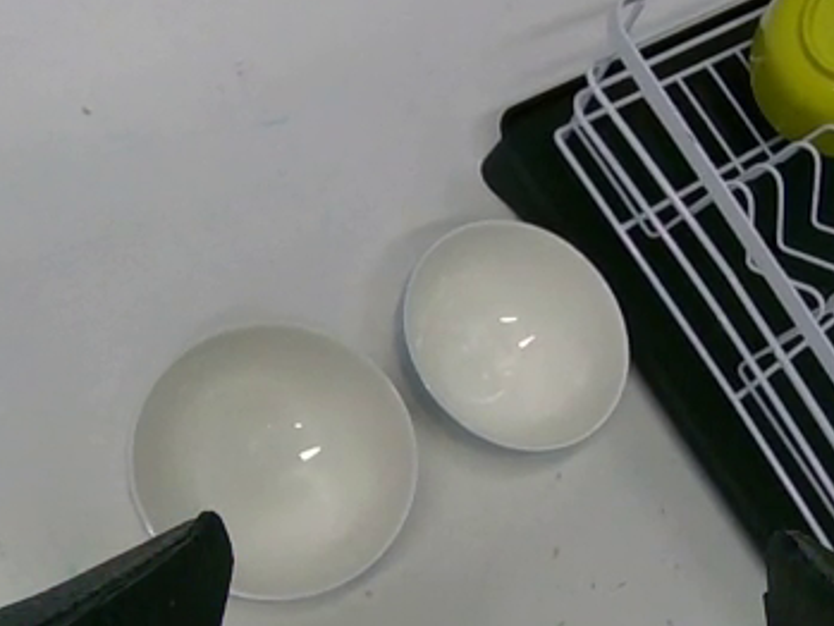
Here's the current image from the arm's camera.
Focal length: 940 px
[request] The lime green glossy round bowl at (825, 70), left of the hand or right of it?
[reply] right
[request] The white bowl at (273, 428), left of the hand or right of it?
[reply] left
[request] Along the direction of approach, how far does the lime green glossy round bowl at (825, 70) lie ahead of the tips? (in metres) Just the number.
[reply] 0.379
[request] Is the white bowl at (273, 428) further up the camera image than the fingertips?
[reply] yes
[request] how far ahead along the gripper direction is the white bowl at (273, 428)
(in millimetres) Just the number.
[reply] 187
